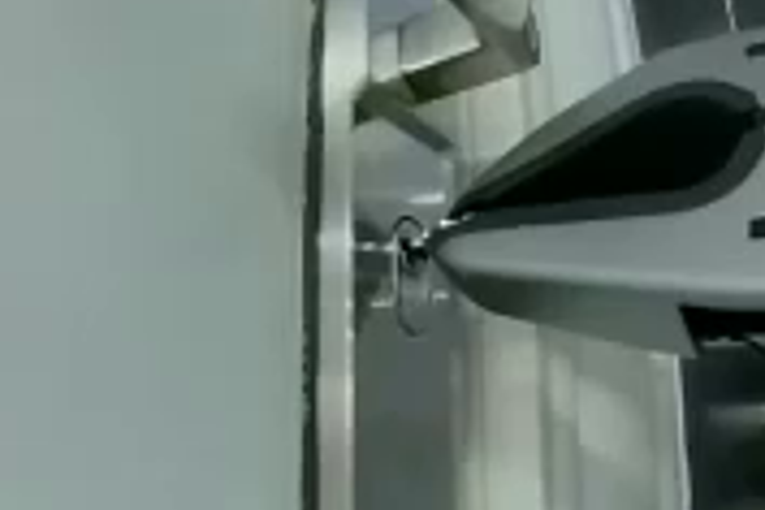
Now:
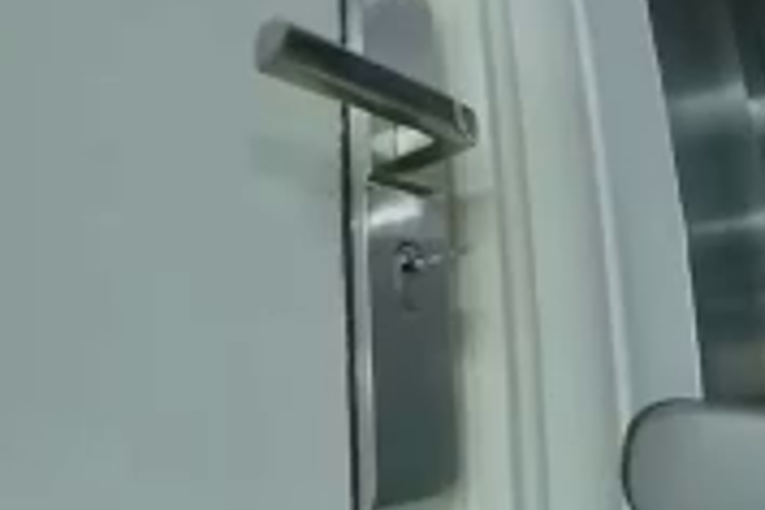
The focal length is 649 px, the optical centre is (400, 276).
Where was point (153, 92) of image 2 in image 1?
out of view
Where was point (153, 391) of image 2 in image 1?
out of view
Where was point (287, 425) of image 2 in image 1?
out of view
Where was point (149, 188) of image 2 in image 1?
out of view
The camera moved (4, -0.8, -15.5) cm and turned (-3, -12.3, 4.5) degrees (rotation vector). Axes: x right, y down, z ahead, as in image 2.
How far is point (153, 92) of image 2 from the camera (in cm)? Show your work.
In image 1: out of view, so can't triangulate
Depth by eye ≈ 28.0 cm
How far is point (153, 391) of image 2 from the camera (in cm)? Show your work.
In image 1: out of view, so can't triangulate
Depth by eye ≈ 25.8 cm
